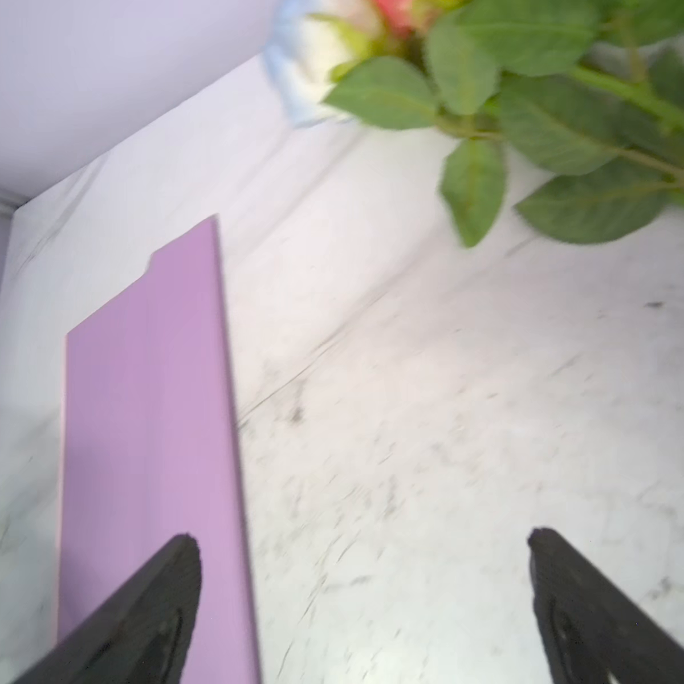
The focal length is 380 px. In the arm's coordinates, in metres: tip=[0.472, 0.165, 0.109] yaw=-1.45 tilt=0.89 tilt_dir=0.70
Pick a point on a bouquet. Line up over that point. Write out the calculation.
Bouquet: pixel (485, 69)
Where the gripper would land: (469, 497)
Gap right in the image ≈ 0.031 m
Gap up in the image ≈ 0.162 m
Image right, in the arm's axes = (cos(yaw), sin(yaw)) = (cos(-1.45), sin(-1.45)) = (0.121, -0.993)
Image up, in the arm's axes = (-sin(yaw), cos(yaw)) = (0.993, 0.121)
Move = gap right × image right + gap up × image up = 0.031 × (0.121, -0.993) + 0.162 × (0.993, 0.121) = (0.165, -0.011) m
Target = tip + move = (0.472, 0.165) + (0.165, -0.011) = (0.637, 0.154) m
Distance to move = √(0.165² + (-0.011)²) = 0.165 m
Lined up already (within 0.02 m)? 0.165 ≥ 0.02, so no
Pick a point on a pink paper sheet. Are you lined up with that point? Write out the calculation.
Pink paper sheet: pixel (150, 466)
Where the gripper would land: (469, 497)
Gap right in the image ≈ -0.248 m
Gap up in the image ≈ 0.003 m
Image right, in the arm's axes = (cos(yaw), sin(yaw)) = (cos(-1.45), sin(-1.45)) = (0.121, -0.993)
Image up, in the arm's axes = (-sin(yaw), cos(yaw)) = (0.993, 0.121)
Move = gap right × image right + gap up × image up = -0.248 × (0.121, -0.993) + 0.003 × (0.993, 0.121) = (-0.027, 0.247) m
Target = tip + move = (0.472, 0.165) + (-0.027, 0.247) = (0.445, 0.412) m
Distance to move = √((-0.027)² + 0.247²) = 0.248 m
Lined up (within 0.02 m)? 0.248 ≥ 0.02, so no
